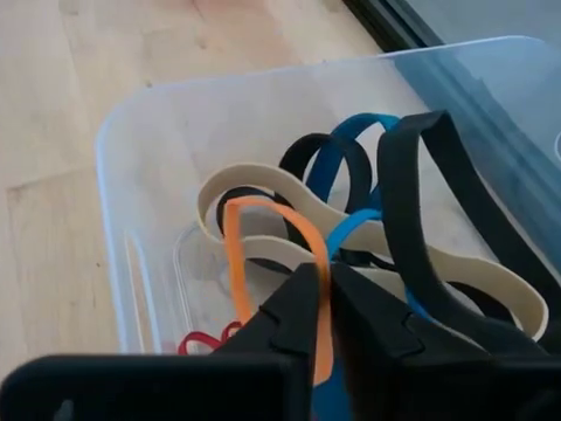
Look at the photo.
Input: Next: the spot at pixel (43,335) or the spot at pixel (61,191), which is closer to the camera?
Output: spot at pixel (43,335)
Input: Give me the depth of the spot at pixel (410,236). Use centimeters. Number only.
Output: 12.0
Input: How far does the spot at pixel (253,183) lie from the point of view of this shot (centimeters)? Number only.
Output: 16.1
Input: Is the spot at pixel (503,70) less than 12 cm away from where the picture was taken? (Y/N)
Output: N.
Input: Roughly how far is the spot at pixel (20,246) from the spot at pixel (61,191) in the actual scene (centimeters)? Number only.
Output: 3.3
